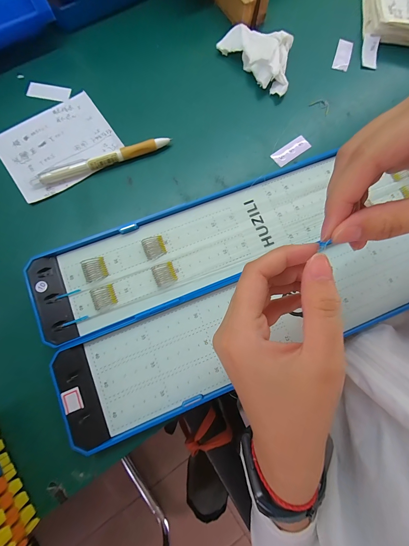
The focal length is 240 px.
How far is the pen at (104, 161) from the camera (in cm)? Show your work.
Edge pixels: (39, 181), (171, 139)
Real span across the view ≈ 14.4 cm
Span in the image = √((171 − 39)² + (181 − 139)²) = 139 px
Distance = focal length × real span / span in the image = 240 × 14.4 / 139 = 24.9 cm
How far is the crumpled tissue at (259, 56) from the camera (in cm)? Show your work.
Edge pixels: (223, 37), (286, 91)
Real span across the view ≈ 9.8 cm
Span in the image = √((286 − 223)² + (91 − 37)²) = 83 px
Distance = focal length × real span / span in the image = 240 × 9.8 / 83 = 28.3 cm
